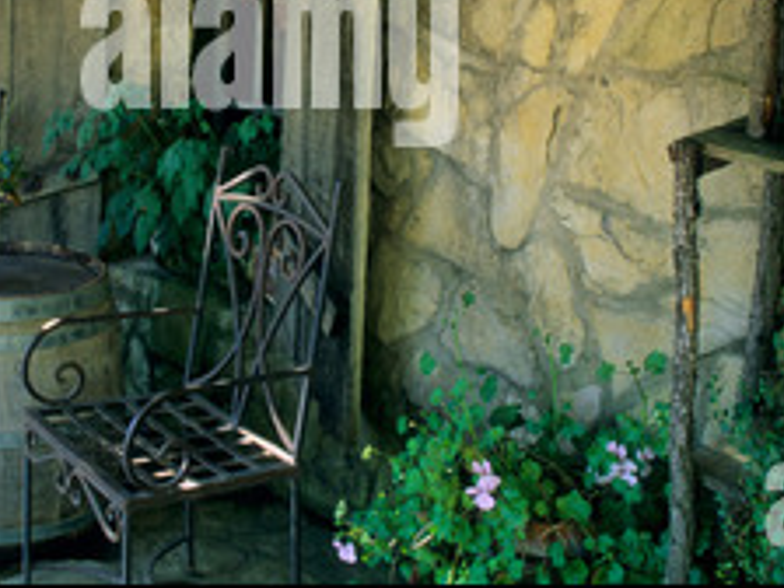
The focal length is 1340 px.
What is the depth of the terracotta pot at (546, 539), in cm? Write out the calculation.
Edges: (519, 542), (579, 542)
True size ≈ 11.7 cm
Size in pixels = 579 − 519 = 60 px
Depth = focal length × true size / size in pixels = 1340 × 11.7 / 60 = 261.3 cm
